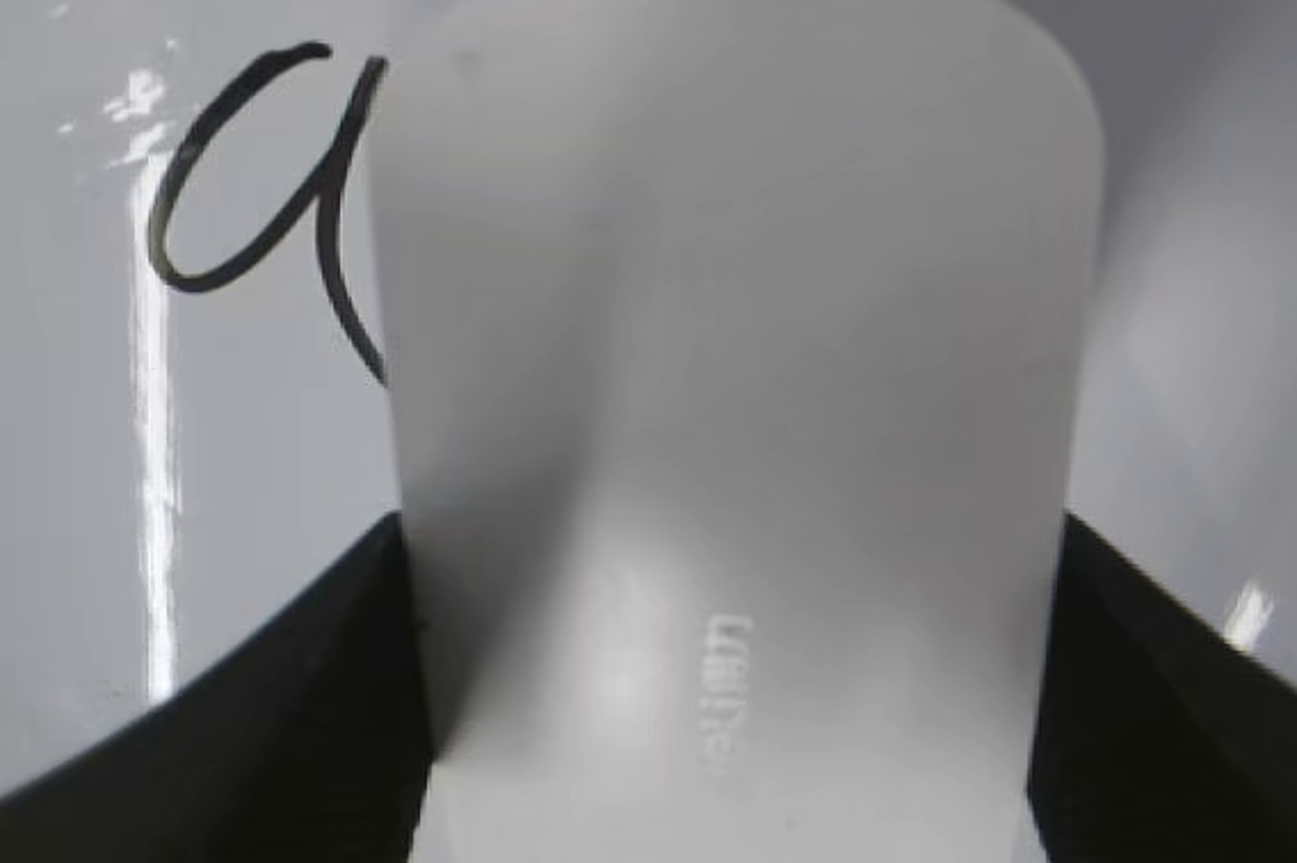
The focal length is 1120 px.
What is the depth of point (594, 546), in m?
0.107
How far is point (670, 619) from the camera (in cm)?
10.9
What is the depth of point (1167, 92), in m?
0.151
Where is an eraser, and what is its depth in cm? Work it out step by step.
Location: (731, 434)
Opposite edges: (398, 457), (1067, 457)
Apparent size = 1067 - 398 = 669 px
Actual size ≈ 6.3 cm
Distance = focal length · actual size / apparent size = 1120 · 6.3 / 669 = 10.5 cm
